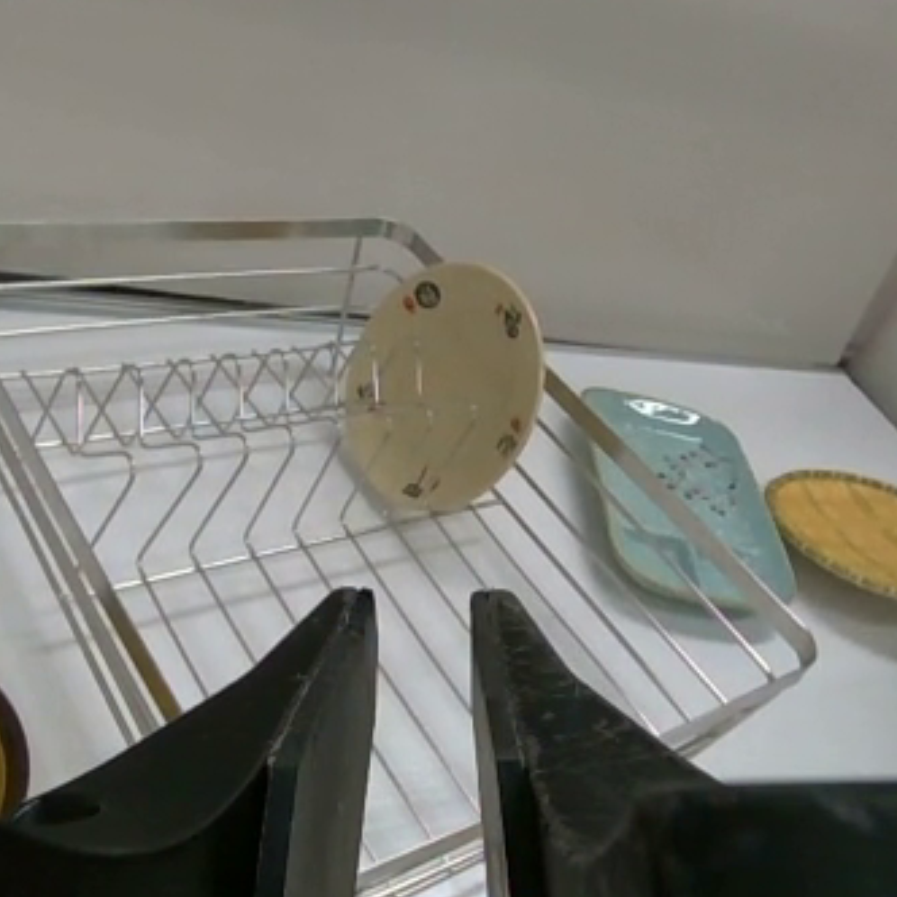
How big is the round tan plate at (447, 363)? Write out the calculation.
Real size ≈ 14.4 cm
Opposite edges: (444, 266), (444, 509)
Size in pixels = 509 − 266 = 243 px
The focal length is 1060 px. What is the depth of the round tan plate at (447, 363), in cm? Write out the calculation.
Depth = focal length × real size ÷ size in pixels = 1060 × 14.4 ÷ 243 = 62.8 cm
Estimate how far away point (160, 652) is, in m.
0.520
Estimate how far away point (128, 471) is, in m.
0.606
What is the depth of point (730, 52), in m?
0.797
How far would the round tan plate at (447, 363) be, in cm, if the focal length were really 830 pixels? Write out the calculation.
Depth = focal length × real size ÷ size in pixels = 830 × 14.4 ÷ 243 = 49.2 cm
